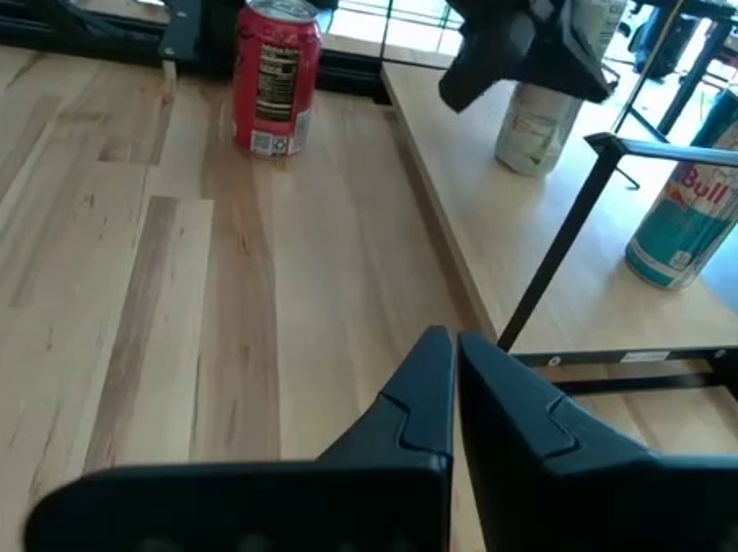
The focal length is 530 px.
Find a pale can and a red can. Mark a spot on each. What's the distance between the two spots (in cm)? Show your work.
Pale can: pixel (546, 121), depth ≈ 42.2 cm
Red can: pixel (277, 72), depth ≈ 39.9 cm
Gap across the image ≈ 21.1 cm
Depth gap = 42.2 − 39.9 = 2.3 cm
Straight-line distance = √(gap across the image² + depth gap²) = √(21.1² + 2.3²) = 21.2 cm
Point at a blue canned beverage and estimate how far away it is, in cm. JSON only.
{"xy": [694, 194], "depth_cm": 33.7}
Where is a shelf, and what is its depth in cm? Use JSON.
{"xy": [600, 245], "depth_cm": 40.4}
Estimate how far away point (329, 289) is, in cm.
36.0
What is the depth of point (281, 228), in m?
0.395
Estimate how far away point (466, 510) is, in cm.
26.7
